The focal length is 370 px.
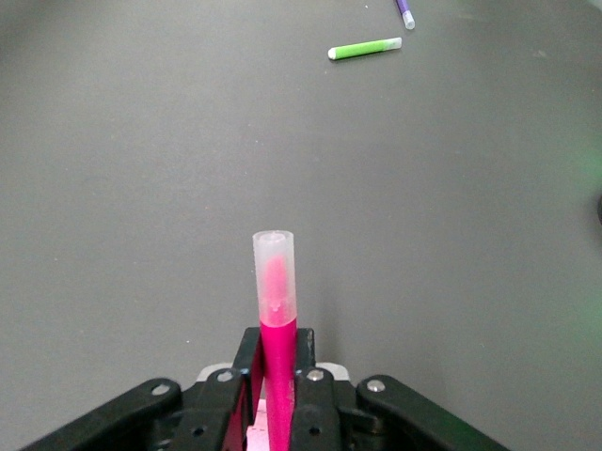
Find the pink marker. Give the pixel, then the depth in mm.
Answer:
(276, 310), 150 mm

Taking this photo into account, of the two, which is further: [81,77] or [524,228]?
[81,77]

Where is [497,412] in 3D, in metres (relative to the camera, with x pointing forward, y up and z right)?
(0.293, -0.148, 0.157)

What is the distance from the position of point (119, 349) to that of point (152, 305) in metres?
0.041

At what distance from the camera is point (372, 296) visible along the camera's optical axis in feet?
1.099

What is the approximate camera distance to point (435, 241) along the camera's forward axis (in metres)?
0.380

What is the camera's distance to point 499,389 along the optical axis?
30.3 centimetres

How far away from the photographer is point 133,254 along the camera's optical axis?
32.7 cm

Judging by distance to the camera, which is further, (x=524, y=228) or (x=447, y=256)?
(x=524, y=228)

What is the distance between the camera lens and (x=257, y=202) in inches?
14.82

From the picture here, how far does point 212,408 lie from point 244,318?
21.2cm

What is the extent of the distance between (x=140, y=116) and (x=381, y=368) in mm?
374

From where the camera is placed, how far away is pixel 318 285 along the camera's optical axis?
1.098 feet

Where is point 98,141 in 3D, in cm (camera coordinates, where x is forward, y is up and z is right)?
(39.3, 9.6, -22.4)

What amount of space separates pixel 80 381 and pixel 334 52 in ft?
1.646

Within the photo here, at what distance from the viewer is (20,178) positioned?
354 mm

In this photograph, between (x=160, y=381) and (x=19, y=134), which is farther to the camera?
(x=19, y=134)

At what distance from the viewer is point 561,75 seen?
1.974 ft
